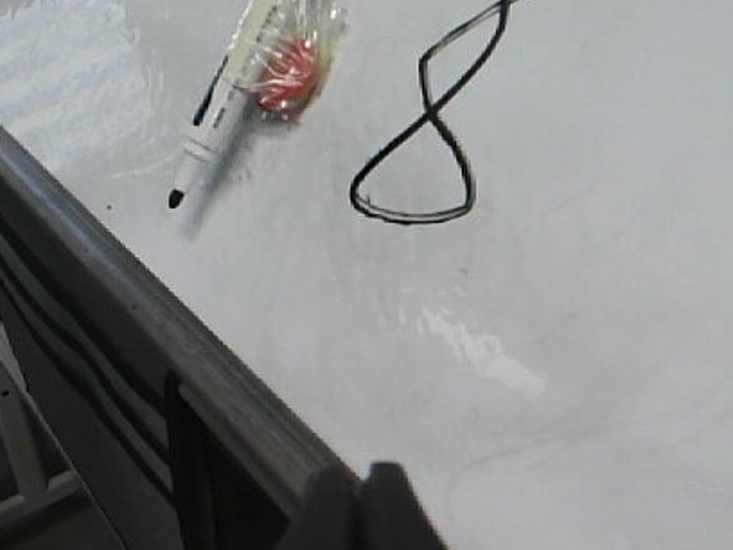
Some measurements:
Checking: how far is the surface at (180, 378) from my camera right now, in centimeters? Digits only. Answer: 32.5
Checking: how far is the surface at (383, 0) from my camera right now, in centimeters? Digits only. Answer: 31.4
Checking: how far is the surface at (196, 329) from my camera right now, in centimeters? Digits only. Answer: 32.4
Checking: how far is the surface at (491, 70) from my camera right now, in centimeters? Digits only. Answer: 27.5
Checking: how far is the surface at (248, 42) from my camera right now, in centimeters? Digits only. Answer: 31.6
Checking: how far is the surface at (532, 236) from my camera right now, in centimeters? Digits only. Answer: 25.0
